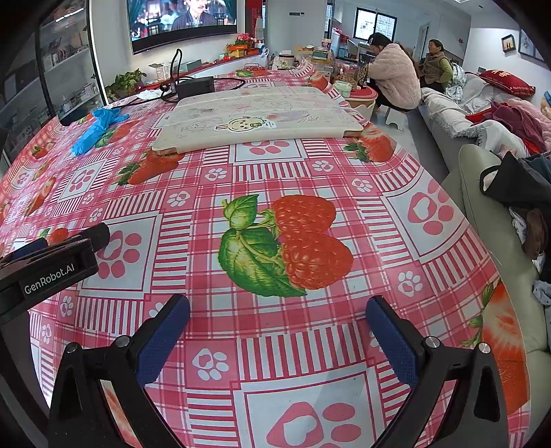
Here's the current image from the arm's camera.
<question>Find out if the spot at pixel [145, 206] is farther than 83 mm from the camera</question>
<answer>yes</answer>
<question>Find out if the spot at pixel [399, 265] is farther than 300 mm from the camera</question>
<answer>no</answer>
<question>Find out if the spot at pixel [317, 393] is farther than 30 mm from the camera</question>
<answer>yes</answer>
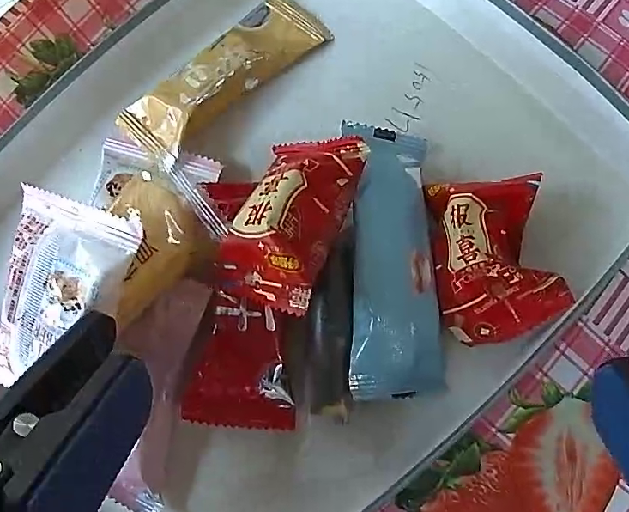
<question>Find out if the spot at pixel [484, 443] is farther than 100 mm from the camera</question>
<answer>yes</answer>
<question>Find out if the spot at pixel [600, 358] is farther than 300 mm from the camera</question>
<answer>no</answer>
<question>Find out if the spot at pixel [336, 282] is farther than 85 mm from the camera</question>
<answer>yes</answer>
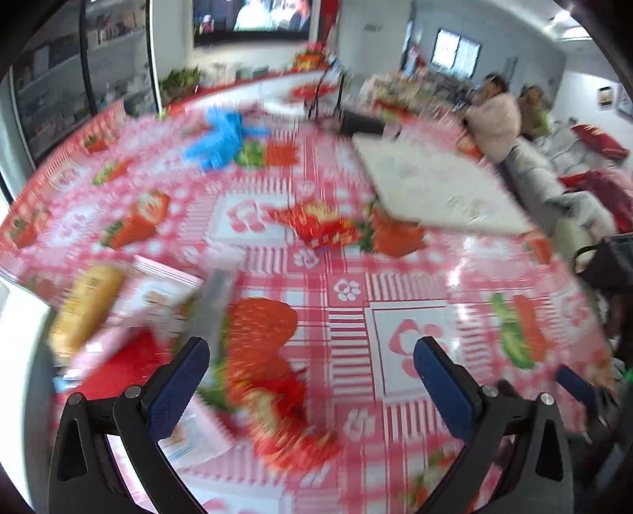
<question>Find out if the spot at pixel [307, 360] is farther than 200 mm from the camera</question>
<answer>no</answer>
<question>Find out if the spot at pixel [247, 135] is farther than 100 mm from the camera</question>
<answer>yes</answer>
<question>Find out if the spot at pixel [290, 317] is farther than 70 mm from the camera</question>
<answer>yes</answer>
